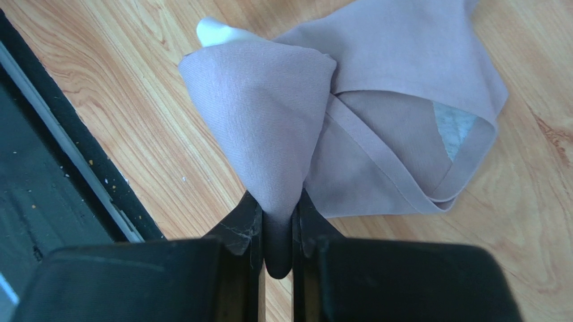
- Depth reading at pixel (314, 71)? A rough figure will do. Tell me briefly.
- It's 115mm away.
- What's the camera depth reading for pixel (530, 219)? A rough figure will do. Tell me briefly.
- I'd say 128mm.
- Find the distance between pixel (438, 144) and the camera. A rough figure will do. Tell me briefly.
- 129mm from the camera.
